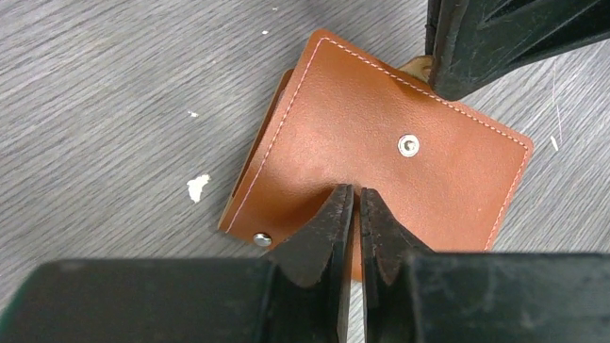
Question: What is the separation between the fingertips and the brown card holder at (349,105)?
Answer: 34 mm.

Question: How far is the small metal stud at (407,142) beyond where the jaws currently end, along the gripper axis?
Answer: 20 mm.

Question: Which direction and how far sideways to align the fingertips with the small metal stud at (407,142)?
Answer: Right 20 mm.

